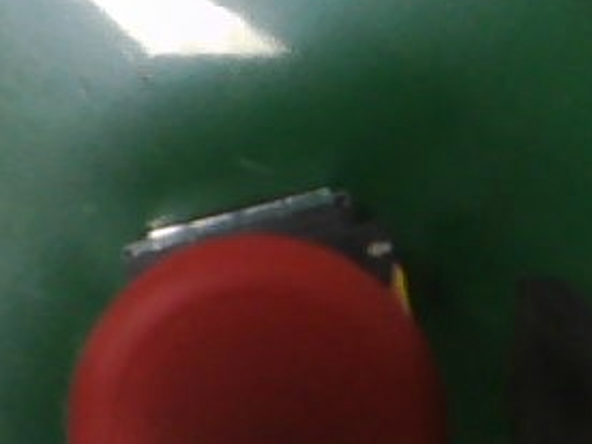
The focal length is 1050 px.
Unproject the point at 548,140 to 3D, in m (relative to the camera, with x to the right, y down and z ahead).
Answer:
(0.042, -0.014, 0.181)

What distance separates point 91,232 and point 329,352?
0.069m

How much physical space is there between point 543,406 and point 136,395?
0.046 m

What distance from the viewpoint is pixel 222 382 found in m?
0.125

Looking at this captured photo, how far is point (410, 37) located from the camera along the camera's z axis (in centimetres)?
17.9

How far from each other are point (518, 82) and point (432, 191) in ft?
0.077

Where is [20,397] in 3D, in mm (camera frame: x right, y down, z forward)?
(-47, 30, 183)

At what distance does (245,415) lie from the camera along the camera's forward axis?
125 millimetres

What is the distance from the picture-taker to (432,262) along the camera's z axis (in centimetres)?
18.3

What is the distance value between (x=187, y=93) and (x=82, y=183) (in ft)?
0.078

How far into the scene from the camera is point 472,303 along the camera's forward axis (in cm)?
18.4

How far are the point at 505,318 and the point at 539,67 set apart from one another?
43mm

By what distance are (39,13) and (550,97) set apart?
88 mm

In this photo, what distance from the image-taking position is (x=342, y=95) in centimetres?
17.9

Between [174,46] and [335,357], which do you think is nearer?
[335,357]

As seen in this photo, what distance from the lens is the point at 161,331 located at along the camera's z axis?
0.411 feet

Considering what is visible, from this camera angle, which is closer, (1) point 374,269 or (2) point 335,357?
(2) point 335,357

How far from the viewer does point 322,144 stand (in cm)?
18.0

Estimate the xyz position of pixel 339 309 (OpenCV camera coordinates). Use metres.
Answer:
(0.005, 0.010, 0.126)

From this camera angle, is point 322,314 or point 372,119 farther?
point 372,119

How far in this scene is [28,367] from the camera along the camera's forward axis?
0.183m
